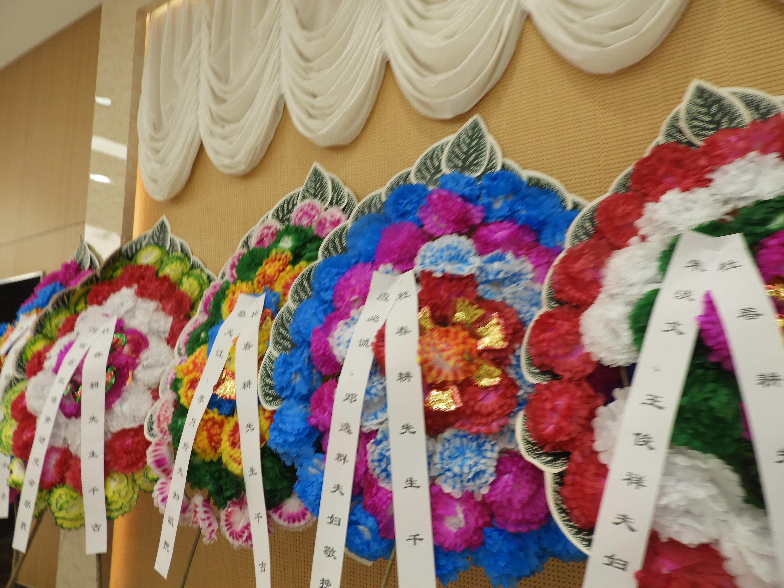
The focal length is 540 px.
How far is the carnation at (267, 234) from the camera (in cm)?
207.7
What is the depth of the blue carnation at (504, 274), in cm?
136.6
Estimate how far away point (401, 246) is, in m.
1.72
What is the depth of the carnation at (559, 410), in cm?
128.4
